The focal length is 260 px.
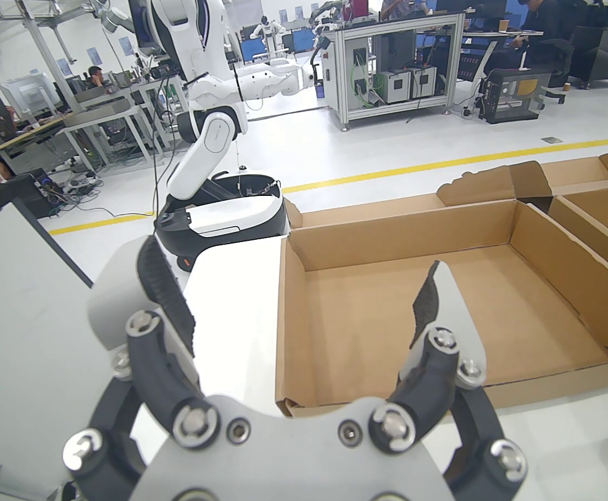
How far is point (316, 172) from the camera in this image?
7.453 feet

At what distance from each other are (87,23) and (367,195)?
5.24 m

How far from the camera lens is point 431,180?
191.3cm

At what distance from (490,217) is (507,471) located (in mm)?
373

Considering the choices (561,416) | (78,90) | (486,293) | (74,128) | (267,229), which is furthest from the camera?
(78,90)

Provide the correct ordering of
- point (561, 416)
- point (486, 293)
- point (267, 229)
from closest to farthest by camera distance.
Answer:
1. point (561, 416)
2. point (486, 293)
3. point (267, 229)

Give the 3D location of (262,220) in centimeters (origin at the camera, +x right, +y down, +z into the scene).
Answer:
(-20.7, -15.0, 130.0)

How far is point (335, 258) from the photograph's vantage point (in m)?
0.38

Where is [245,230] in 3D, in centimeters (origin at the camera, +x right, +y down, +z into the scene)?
(-28.7, -10.0, 127.7)

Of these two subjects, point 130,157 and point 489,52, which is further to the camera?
point 130,157

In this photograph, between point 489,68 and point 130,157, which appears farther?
point 130,157

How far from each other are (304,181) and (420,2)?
244.7 centimetres

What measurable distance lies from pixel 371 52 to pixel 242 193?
257.9cm

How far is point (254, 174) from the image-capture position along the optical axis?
157.9cm

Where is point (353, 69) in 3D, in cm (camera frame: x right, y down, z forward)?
(50.7, -185.5, 263.4)

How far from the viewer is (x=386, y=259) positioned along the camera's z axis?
383 millimetres

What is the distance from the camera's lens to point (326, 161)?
2.40 m

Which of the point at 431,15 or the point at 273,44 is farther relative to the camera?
the point at 273,44

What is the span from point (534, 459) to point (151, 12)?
1.33m

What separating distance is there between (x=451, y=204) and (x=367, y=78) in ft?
9.28

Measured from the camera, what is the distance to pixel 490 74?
2.38 metres

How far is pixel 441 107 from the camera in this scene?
303.4 cm

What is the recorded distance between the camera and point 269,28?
4.60 meters
